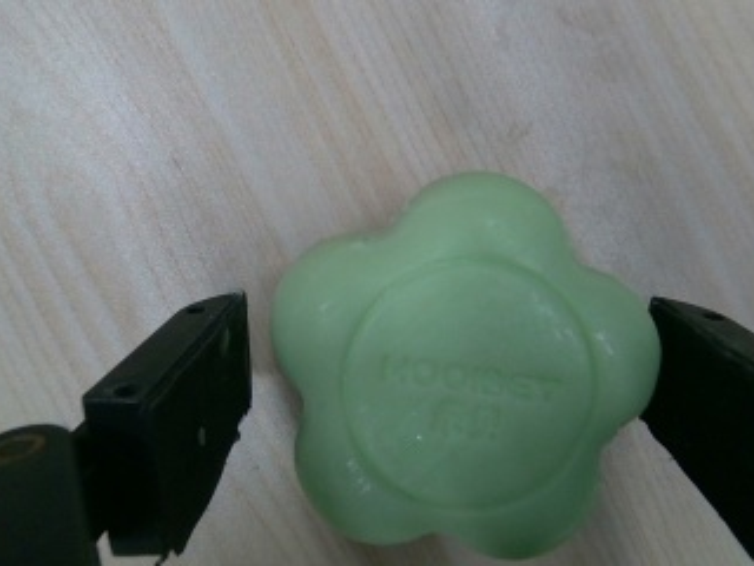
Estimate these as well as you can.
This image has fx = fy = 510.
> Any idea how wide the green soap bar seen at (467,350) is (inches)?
2.3
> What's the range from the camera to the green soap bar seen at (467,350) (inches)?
3.0
